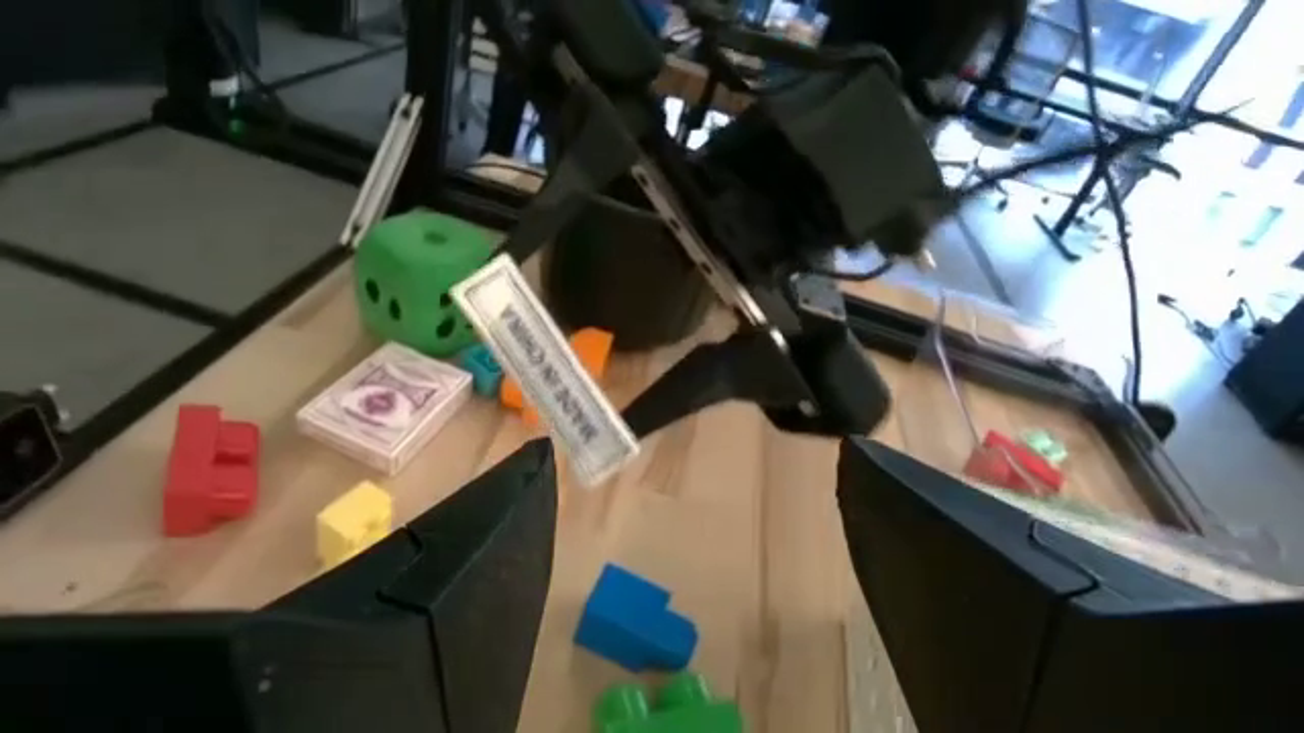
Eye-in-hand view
The pack seen at <547, 377> — how long is it? Answer in a sentence.
I make the pack seen at <547, 377> about 65 millimetres.
With the gripper opened to 40 millimetres, will the pack seen at <547, 377> fit between the fingers?
yes
